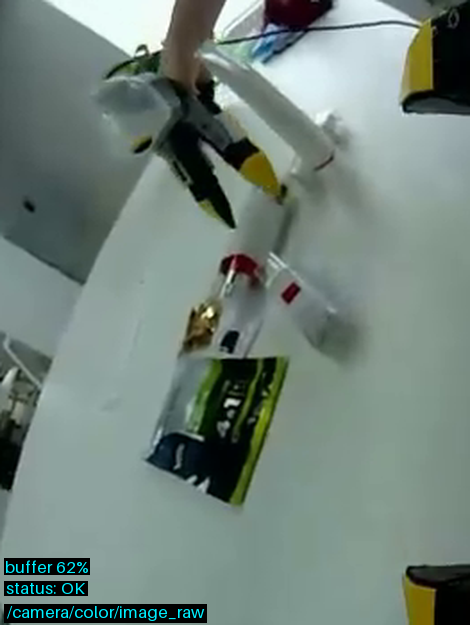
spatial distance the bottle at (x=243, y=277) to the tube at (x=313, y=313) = 0.12 m
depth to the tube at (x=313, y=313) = 0.25 m
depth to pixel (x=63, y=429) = 0.64 m
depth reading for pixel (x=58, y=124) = 2.46 m
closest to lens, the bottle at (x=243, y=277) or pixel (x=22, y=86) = the bottle at (x=243, y=277)
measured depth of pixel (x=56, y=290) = 2.87 m
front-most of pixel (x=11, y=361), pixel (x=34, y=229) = pixel (x=11, y=361)
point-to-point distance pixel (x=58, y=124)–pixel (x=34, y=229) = 1.21 m
